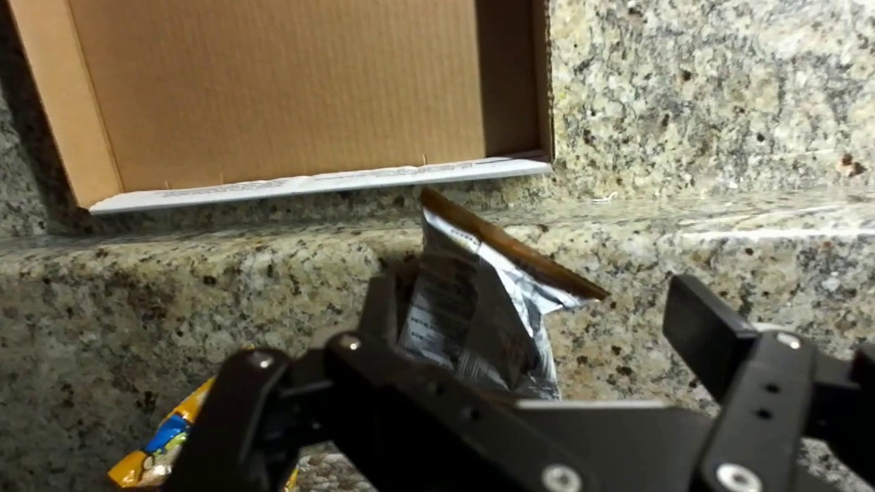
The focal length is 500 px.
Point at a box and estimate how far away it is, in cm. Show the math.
Pixel: (223, 100)
Edge pixels: (44, 106), (549, 106)
Size in the image = 549 - 44 = 505 px
Real size ≈ 33.1 cm
Distance from the camera = focal length · real size / size in the image = 500 · 33.1 / 505 = 32.8 cm
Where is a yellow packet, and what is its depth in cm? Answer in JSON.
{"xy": [141, 472], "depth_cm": 25.4}
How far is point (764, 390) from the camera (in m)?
0.093
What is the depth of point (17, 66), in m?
0.365
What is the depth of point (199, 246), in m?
0.274
